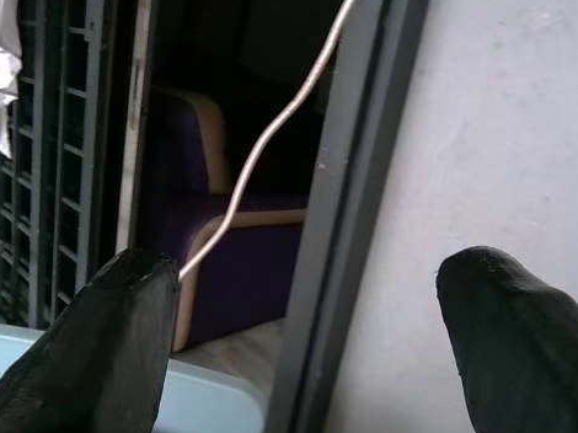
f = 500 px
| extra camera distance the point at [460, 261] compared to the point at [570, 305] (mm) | 24 |
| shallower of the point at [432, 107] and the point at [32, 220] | point at [432, 107] |
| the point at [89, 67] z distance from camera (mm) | 1127 |
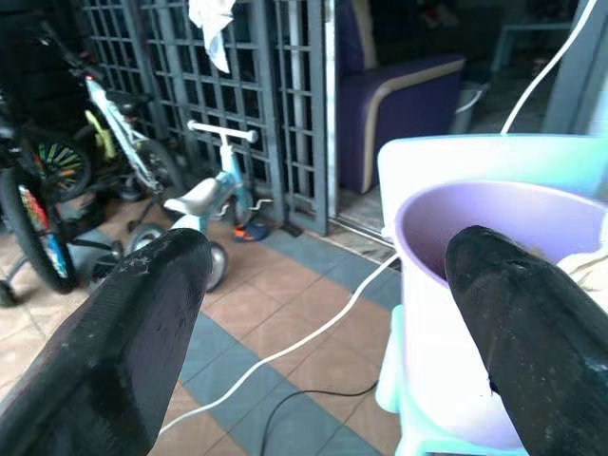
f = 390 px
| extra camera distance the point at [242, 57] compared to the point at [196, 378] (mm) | 376 |
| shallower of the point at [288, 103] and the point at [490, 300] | point at [490, 300] |
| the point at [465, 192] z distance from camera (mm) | 653 |
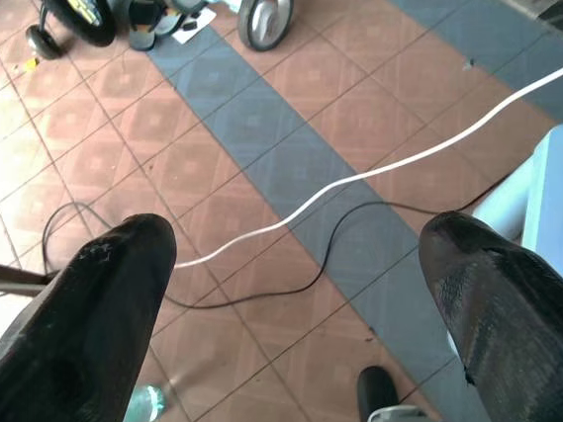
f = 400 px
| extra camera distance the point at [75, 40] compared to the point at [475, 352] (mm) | 1164 |
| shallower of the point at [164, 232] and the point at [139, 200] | point at [164, 232] |
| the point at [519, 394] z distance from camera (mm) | 64 |
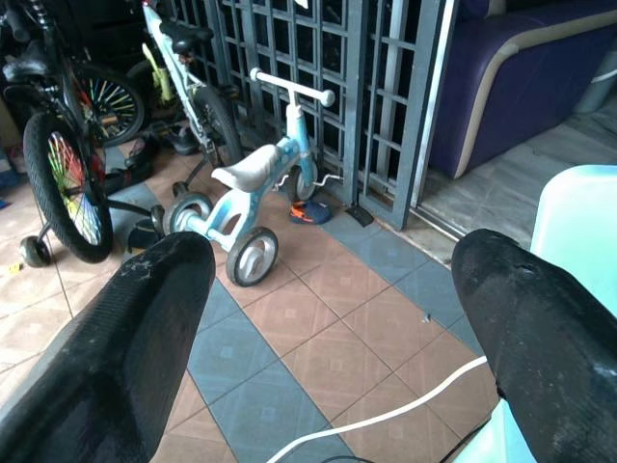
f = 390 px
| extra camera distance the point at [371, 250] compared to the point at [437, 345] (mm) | 261 |
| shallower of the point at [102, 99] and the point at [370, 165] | point at [370, 165] |
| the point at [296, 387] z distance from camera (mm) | 929 |
